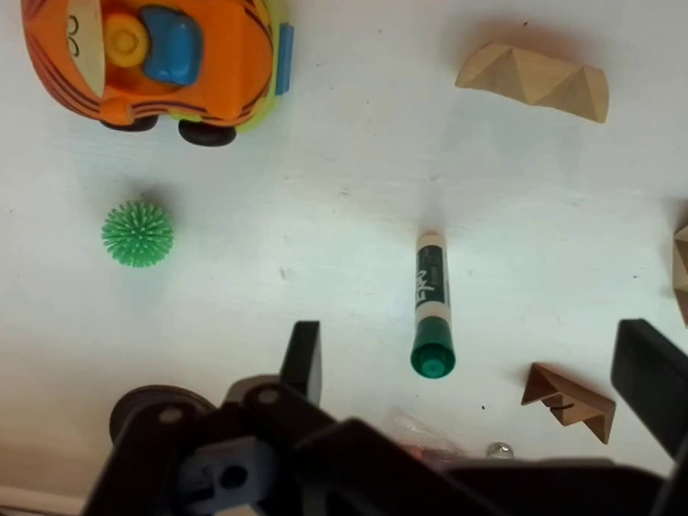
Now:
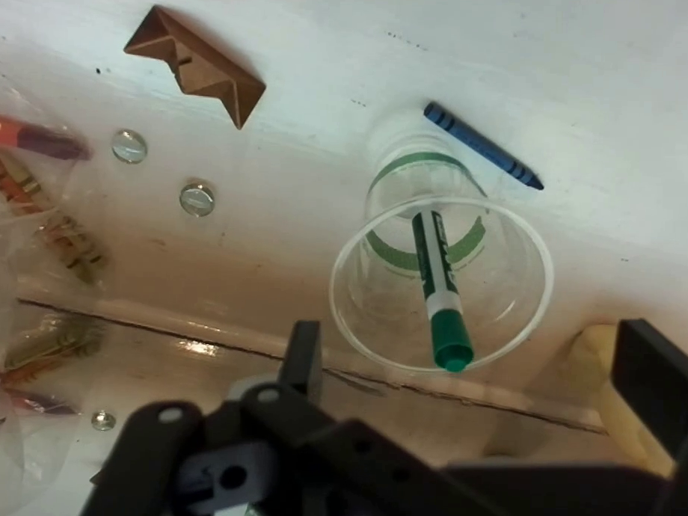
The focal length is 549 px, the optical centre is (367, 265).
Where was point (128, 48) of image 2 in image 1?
[523, 403]
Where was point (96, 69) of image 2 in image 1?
[482, 406]
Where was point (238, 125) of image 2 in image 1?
[604, 441]
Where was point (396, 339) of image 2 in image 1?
out of view
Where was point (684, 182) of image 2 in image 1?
out of view
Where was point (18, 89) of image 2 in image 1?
[419, 424]
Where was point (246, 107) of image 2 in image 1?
[609, 427]
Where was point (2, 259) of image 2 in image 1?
out of view
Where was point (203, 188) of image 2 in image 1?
hidden
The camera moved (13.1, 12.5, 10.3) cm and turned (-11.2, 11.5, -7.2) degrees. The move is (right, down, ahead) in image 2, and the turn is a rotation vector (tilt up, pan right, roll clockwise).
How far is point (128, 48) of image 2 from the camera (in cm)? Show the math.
In image 1: (523, 403)
Lens distortion: small
With the camera's turn undone = (523, 403) rotated by (11.2, -11.5, 7.2) degrees = (395, 301)
Shift in x = 395 - 128 = 267 px
Pixels from centre = 395 - 367 = 28 px
Depth = (focal length × move right - pixels from centre × move ahead) / shift = (549 × 13.1 - 28 × 10.3) / 267 = (7191.9 - 288.4) / 267 = 6903.5 / 267 = 25.9 cm
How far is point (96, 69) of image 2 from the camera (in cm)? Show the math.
In image 1: (482, 406)
Lens distortion: small
With the camera's turn undone = (482, 406) rotated by (11.2, -11.5, 7.2) degrees = (357, 300)
Shift in x = 357 - 96 = 261 px
Pixels from centre = 357 - 367 = -10 px
Depth = (focal length × move right - pixels from centre × move ahead) / shift = (549 × 13.1 - (-10) × 10.3) / 261 = (7191.9 - (-103)) / 261 = 7294.9 / 261 = 27.9 cm
